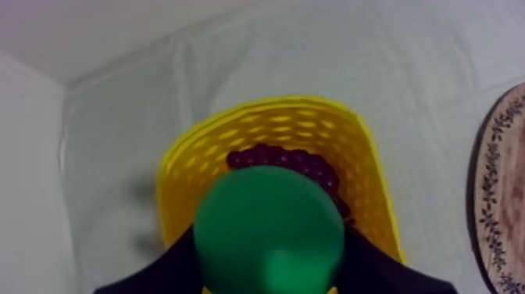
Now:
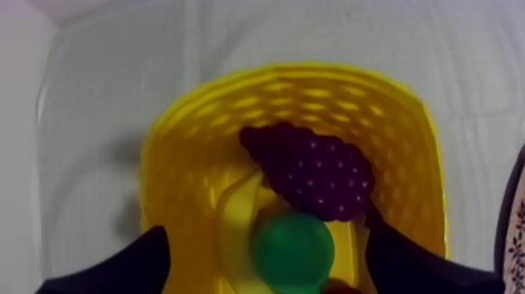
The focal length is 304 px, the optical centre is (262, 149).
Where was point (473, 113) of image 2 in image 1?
[426, 108]
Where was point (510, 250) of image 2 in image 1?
[481, 221]
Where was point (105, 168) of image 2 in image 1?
[126, 201]
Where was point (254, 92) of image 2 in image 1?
[233, 125]
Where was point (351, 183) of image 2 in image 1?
[318, 184]
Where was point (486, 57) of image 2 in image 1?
[433, 57]
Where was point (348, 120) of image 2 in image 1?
[311, 135]
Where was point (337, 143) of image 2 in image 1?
[303, 154]
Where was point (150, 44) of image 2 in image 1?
[149, 94]
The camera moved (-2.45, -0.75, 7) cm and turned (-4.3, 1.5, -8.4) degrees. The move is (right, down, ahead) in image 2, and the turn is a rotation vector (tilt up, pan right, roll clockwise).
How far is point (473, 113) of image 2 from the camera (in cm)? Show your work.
Same point in image 1: (426, 108)
Lens distortion: too large to triangulate
Depth by eye ≈ 26.2 cm
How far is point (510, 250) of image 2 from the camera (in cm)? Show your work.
Same point in image 1: (481, 221)
Lens distortion: too large to triangulate
Depth by eye ≈ 22.7 cm
